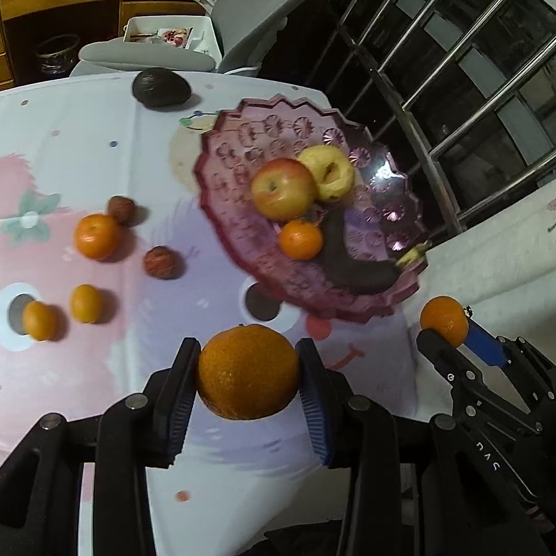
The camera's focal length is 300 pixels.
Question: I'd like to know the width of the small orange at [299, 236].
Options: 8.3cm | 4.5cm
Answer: 4.5cm

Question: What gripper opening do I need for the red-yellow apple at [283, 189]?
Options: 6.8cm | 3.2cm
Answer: 6.8cm

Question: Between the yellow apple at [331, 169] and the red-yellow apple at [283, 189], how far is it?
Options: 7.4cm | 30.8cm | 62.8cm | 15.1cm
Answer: 7.4cm

